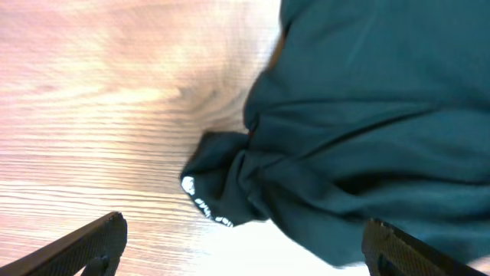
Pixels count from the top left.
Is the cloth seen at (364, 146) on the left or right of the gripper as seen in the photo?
Right.

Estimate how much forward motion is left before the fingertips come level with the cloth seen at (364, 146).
Approximately 5.8 in.

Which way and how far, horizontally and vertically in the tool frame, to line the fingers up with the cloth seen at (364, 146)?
4.7 in to the right; 1.7 in down.

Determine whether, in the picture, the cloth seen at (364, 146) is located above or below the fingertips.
Above.

